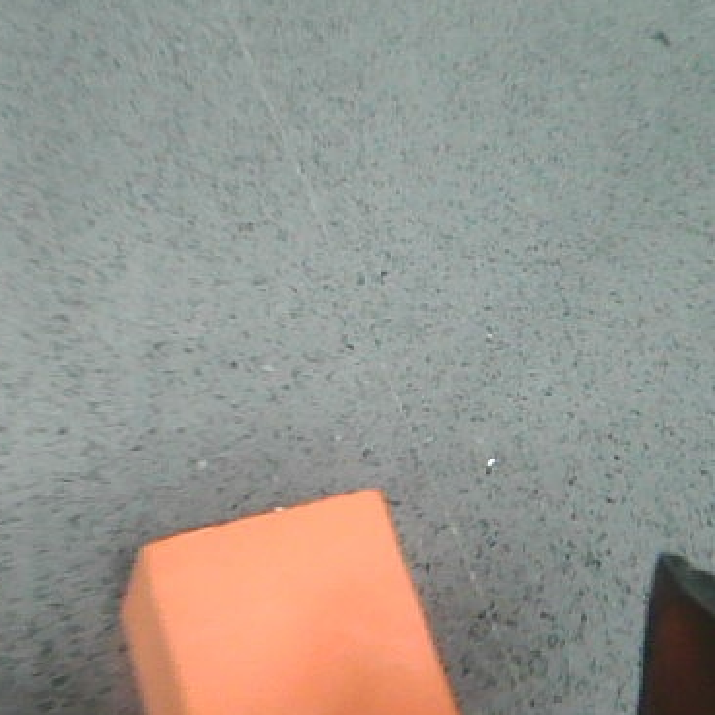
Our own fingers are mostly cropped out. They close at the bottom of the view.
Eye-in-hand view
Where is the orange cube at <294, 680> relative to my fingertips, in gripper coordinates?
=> left 0.3 cm, down 5.0 cm, forward 7.2 cm
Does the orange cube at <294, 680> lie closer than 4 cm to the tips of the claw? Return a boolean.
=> false
